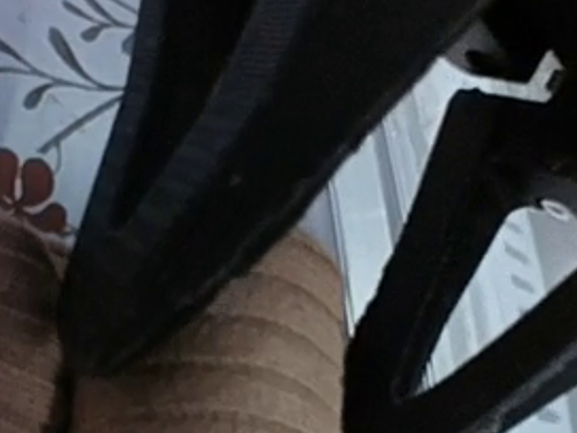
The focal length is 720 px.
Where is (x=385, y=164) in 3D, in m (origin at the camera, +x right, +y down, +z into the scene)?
(0.026, -0.014, 0.196)

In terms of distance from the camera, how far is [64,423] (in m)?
0.091

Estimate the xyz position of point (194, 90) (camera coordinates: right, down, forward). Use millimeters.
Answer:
(-12, -16, 89)

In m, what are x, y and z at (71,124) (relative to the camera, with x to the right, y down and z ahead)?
(-0.038, -0.017, 0.124)

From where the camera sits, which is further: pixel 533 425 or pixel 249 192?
pixel 533 425

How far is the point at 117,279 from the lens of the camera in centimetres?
7.5

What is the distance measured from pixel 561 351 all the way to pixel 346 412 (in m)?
0.031

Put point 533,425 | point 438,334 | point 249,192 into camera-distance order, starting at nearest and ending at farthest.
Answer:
point 249,192, point 438,334, point 533,425

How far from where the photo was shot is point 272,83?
0.213 ft

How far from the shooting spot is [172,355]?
8.1 centimetres

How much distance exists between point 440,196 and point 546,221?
16.9 cm

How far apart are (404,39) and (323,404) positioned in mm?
47

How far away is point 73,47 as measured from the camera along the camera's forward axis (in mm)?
132

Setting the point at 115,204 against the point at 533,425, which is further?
the point at 533,425

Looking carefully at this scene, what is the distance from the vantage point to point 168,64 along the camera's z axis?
0.088 m

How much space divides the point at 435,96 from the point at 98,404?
18.2 centimetres

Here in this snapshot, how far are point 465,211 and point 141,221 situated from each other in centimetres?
5.7

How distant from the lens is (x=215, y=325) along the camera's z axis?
8.4 cm

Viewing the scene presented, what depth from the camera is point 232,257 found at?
0.235ft

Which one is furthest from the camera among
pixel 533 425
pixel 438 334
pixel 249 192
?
pixel 533 425

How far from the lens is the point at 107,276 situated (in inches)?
3.01

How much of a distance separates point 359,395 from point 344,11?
2.27 inches
